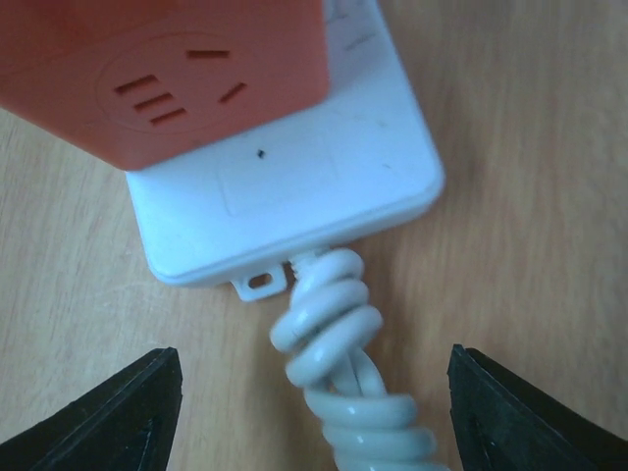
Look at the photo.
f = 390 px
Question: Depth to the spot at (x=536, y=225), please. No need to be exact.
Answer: About 117 mm

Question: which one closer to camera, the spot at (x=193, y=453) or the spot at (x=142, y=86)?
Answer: The spot at (x=142, y=86)

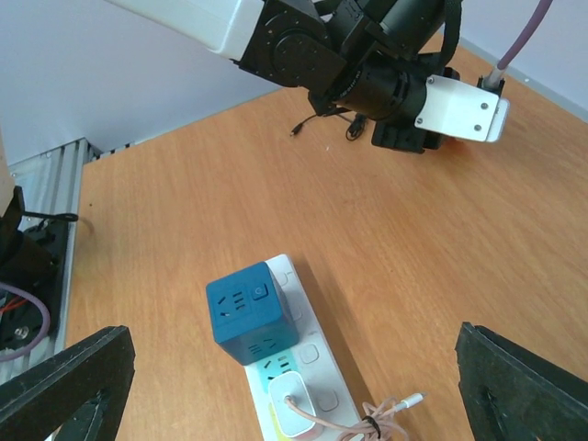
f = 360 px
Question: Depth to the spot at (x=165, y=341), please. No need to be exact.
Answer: About 392 mm

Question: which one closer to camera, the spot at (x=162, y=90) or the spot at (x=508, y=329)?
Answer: The spot at (x=508, y=329)

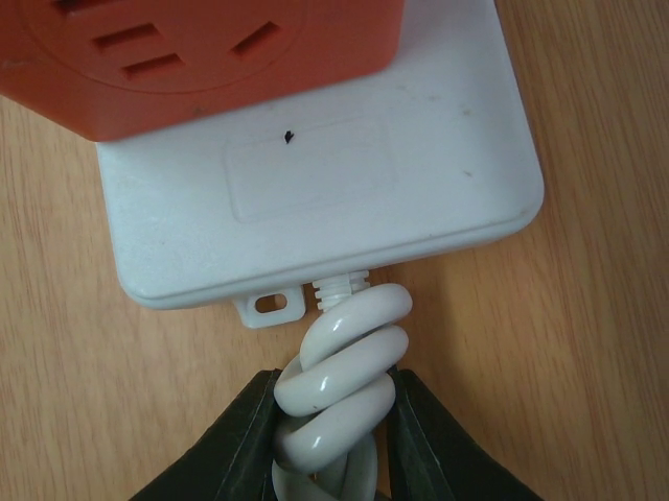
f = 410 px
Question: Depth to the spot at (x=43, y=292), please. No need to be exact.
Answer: About 105 mm

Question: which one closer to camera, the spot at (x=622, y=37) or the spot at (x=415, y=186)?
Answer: The spot at (x=415, y=186)

